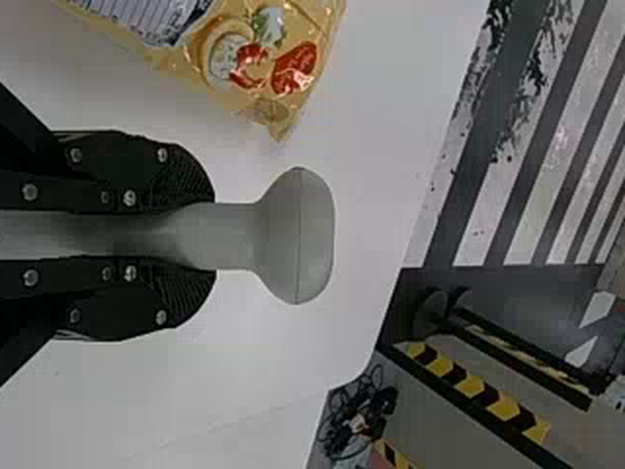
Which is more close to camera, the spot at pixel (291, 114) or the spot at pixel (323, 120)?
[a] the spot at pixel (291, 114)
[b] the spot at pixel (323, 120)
[a]
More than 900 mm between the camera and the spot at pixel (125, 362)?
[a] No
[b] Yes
[a]
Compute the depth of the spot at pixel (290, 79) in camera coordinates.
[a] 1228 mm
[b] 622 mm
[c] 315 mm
[c]
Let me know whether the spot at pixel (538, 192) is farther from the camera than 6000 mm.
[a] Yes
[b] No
[b]
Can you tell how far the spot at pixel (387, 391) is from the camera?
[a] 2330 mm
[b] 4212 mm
[a]
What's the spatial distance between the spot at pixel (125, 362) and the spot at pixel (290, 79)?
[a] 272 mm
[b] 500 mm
[a]
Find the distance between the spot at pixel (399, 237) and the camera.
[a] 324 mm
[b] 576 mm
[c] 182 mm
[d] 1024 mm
[b]
